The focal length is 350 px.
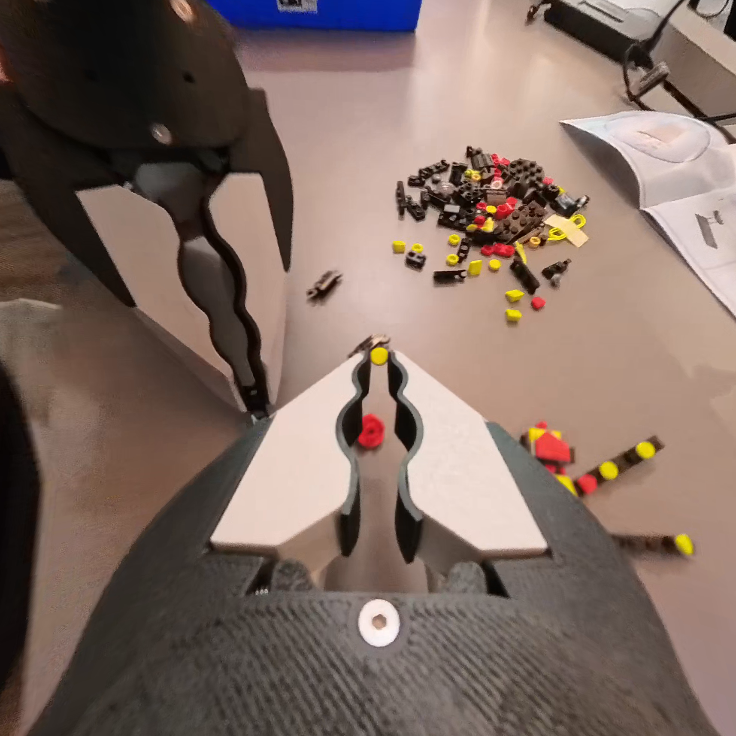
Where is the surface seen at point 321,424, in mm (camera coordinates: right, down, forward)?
(-12, 16, 93)

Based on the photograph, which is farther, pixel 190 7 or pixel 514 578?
pixel 190 7

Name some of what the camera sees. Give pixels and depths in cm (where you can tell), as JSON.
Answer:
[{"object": "open instruction booklet", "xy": [727, 222], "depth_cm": 27.7}, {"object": "yellow round stud", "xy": [378, 355]}, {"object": "table", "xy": [459, 106], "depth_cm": 34.6}]

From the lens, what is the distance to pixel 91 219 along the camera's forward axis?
0.421 ft

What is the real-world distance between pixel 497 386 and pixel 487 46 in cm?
42.9

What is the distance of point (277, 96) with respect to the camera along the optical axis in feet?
1.10

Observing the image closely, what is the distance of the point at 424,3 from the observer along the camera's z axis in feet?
1.47

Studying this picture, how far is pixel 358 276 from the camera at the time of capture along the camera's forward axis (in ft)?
0.79

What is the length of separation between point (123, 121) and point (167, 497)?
155 mm

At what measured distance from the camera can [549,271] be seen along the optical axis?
9.68 inches

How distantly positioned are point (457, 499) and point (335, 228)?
234 millimetres

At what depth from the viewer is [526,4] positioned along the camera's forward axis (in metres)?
0.47

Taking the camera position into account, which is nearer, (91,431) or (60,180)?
(60,180)

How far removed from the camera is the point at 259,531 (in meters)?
0.07

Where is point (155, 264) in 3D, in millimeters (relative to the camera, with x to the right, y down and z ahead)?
(-81, -39, 140)

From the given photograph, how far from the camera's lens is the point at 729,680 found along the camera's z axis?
5.56 inches

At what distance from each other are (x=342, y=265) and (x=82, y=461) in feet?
0.61

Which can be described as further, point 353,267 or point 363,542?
point 353,267
